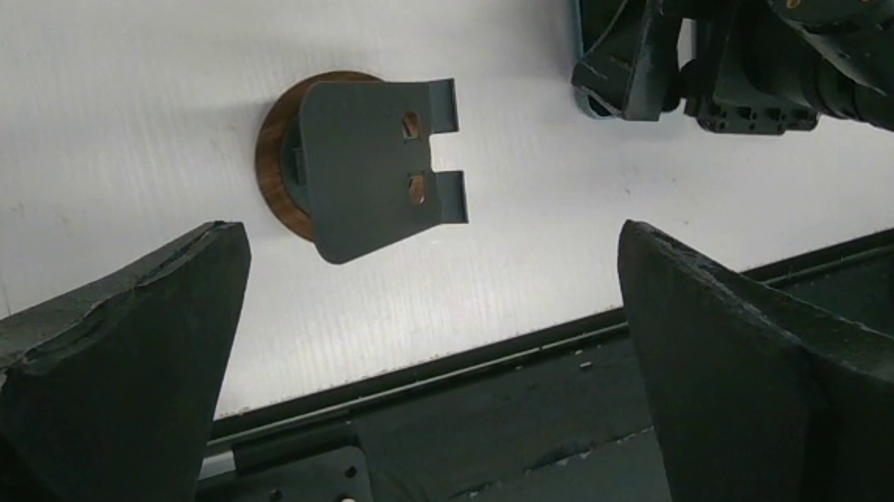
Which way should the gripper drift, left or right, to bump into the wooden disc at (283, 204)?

left

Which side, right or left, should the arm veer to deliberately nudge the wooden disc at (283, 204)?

left

